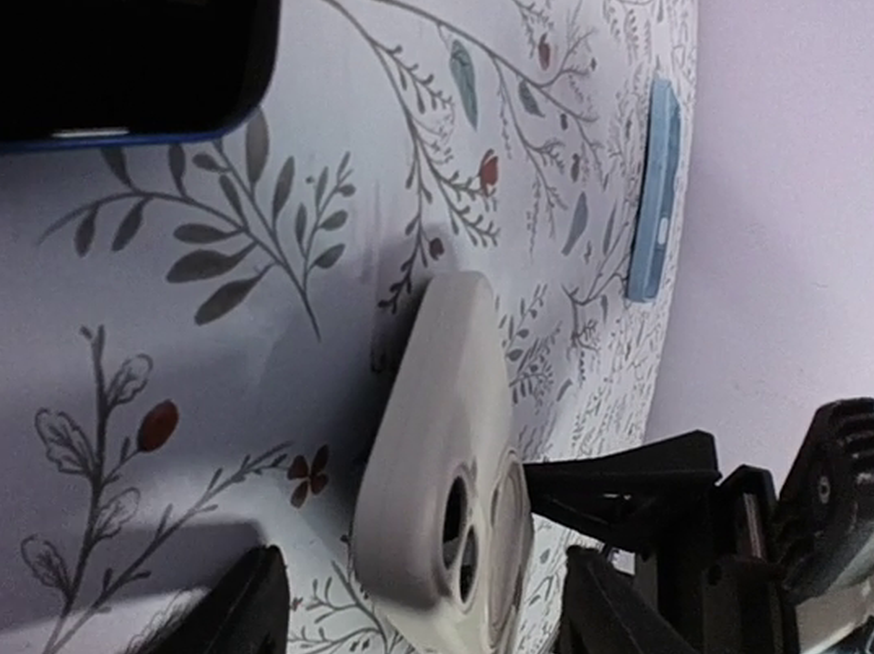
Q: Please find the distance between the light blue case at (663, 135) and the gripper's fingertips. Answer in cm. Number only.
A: 31.6
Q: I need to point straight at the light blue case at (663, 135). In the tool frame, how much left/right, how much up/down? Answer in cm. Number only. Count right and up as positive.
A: (15.3, 4.0)
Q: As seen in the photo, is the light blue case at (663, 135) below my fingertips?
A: no
